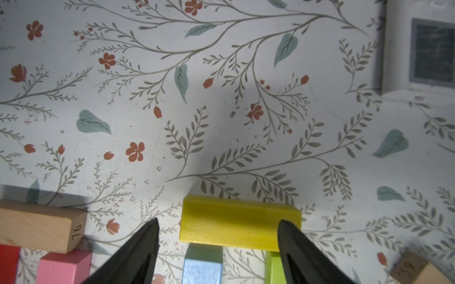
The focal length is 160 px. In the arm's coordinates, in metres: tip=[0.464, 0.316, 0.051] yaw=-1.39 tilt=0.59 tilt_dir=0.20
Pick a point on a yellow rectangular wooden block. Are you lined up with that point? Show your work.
Yellow rectangular wooden block: at (240, 222)
Spot straight below the gripper: (222, 216)
Offset right in the picture ≈ 0.013 m
Offset up in the picture ≈ -0.004 m
Picture right, in the arm's axes = (cos(yaw), sin(yaw)) = (cos(-1.39), sin(-1.39)) = (0.180, -0.984)
Picture up, in the arm's axes = (-sin(yaw), cos(yaw)) = (0.984, 0.180)
Move = offset right × picture right + offset up × picture up = 0.013 × (0.180, -0.984) + (-0.004) × (0.984, 0.180) = (-0.002, -0.014) m
Goal = tip + move = (0.464, 0.316) + (-0.002, -0.014) = (0.462, 0.302) m
Length of the move = √((-0.002)² + (-0.014)²) = 0.014 m
Lined up (within 0.02 m)? 0.014 < 0.02, so yes
